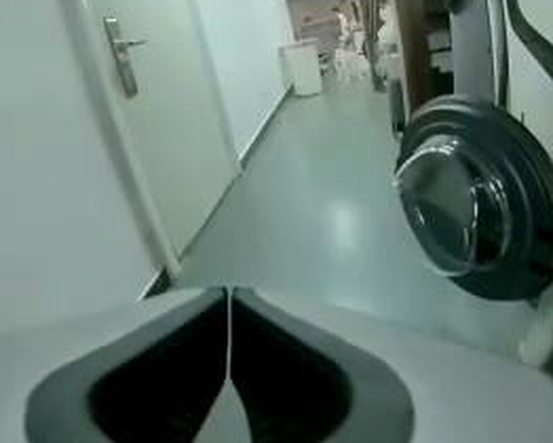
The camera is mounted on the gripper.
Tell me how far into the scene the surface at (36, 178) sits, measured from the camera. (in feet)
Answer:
~2.5 feet
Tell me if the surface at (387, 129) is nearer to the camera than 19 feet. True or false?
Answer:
True
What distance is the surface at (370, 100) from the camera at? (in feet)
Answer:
~11.3 feet
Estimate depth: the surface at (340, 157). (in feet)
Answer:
~7.5 feet
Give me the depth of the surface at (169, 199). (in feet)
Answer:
~4.8 feet
